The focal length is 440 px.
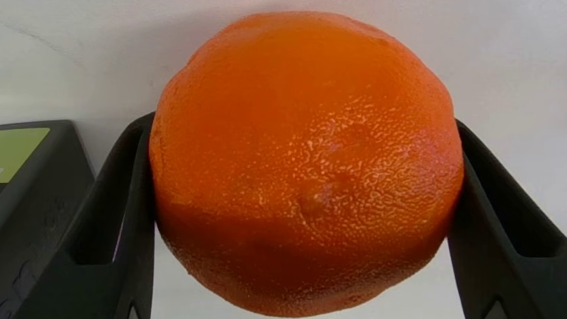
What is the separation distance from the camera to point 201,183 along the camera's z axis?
0.274ft

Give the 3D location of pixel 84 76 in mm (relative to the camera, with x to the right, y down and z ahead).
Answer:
(-66, -28, 143)

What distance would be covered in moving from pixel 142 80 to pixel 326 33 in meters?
0.079

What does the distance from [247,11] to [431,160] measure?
3.11 inches

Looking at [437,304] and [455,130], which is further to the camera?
[437,304]

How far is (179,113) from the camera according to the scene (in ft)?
0.288

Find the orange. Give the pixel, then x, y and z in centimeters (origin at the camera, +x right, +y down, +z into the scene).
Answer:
(306,163), at (0.4, 0.1, 8.0)

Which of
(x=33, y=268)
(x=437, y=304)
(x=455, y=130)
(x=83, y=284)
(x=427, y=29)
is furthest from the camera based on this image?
(x=437, y=304)

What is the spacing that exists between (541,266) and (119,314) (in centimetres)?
7.1

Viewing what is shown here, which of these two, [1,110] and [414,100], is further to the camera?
[1,110]

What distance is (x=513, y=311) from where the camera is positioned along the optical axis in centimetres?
7.8

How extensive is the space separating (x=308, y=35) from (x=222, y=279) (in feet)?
0.174

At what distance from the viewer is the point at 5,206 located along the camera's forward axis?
11.3cm

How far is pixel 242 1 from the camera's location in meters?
0.134

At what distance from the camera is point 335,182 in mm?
81

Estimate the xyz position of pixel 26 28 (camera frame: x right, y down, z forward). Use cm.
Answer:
(-8.1, -4.1, 13.3)

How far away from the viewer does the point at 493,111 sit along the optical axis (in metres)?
0.164

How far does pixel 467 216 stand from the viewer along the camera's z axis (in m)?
0.095
